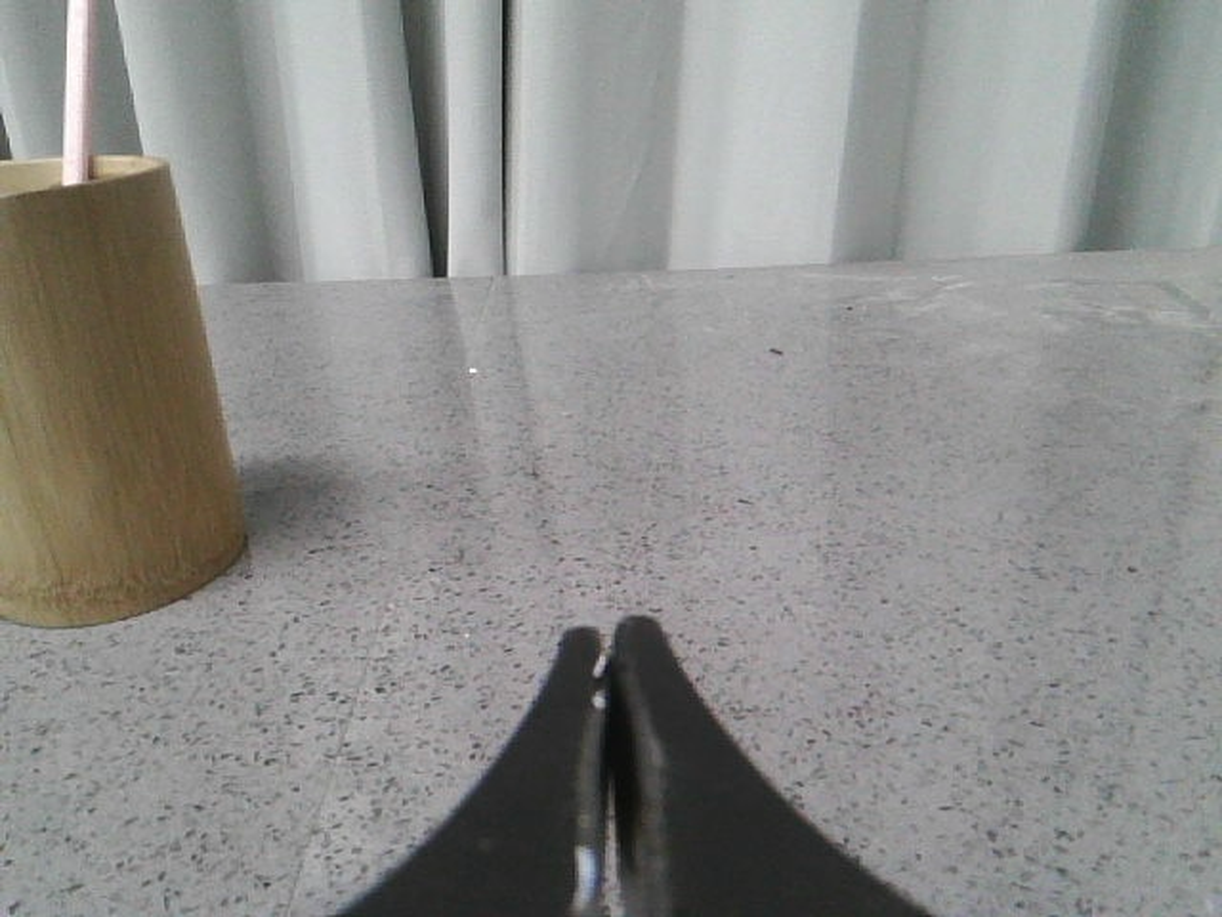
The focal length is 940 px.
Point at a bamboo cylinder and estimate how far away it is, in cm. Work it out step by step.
Position in the image: (121, 505)
Endpoints: (122, 157), (122, 618)
Apparent size = 618 - 157 = 461 px
Real size ~ 14.5 cm
Distance = focal length * real size / apparent size = 940 * 14.5 / 461 = 29.6 cm
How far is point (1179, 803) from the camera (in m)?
0.212
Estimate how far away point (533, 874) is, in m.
0.065
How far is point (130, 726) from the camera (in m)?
0.246
